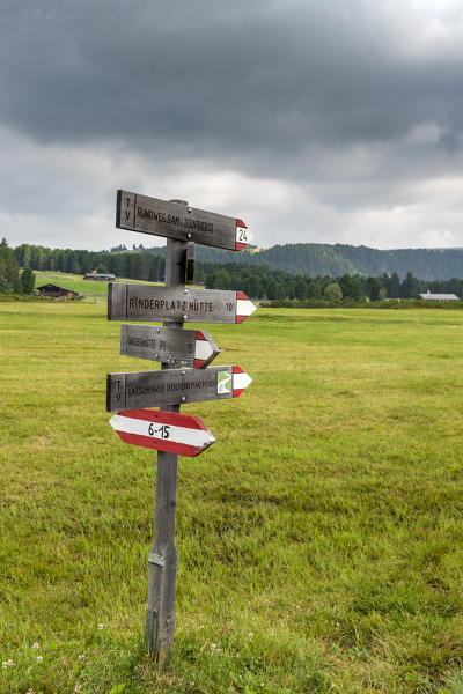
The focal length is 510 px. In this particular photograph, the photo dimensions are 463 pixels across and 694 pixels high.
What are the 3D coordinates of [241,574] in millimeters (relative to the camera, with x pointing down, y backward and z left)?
(2535, -5664, -110)

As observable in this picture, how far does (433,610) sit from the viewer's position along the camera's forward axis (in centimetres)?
486

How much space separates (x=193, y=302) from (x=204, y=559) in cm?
341

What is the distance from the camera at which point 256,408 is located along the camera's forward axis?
49.6 ft

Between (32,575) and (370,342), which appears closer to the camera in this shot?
(32,575)

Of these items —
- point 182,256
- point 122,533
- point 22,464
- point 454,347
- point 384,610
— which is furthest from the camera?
point 454,347

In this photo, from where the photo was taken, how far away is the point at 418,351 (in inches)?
1291

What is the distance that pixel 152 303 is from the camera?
13.0 feet

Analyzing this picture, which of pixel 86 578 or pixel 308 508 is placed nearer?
pixel 86 578

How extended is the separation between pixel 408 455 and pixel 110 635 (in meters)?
7.61

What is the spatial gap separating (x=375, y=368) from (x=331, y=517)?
18424 mm

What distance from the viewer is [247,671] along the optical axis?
12.1 feet

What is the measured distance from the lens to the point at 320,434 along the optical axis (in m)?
12.1

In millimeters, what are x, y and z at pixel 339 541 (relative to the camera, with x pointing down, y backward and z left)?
(2438, -6352, -1353)

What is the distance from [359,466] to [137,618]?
233 inches

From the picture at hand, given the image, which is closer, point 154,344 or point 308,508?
point 154,344

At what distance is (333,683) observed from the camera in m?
3.78

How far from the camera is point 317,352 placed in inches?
1265

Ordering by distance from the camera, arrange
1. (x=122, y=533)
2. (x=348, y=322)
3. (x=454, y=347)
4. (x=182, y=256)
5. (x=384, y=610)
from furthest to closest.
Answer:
(x=348, y=322) > (x=454, y=347) > (x=122, y=533) > (x=384, y=610) > (x=182, y=256)

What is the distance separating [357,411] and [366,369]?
9.76 meters

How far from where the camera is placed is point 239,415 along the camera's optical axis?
1423 centimetres

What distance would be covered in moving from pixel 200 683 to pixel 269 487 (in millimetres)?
4756

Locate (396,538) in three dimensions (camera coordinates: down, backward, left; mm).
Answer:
(2421, -6422, -2084)
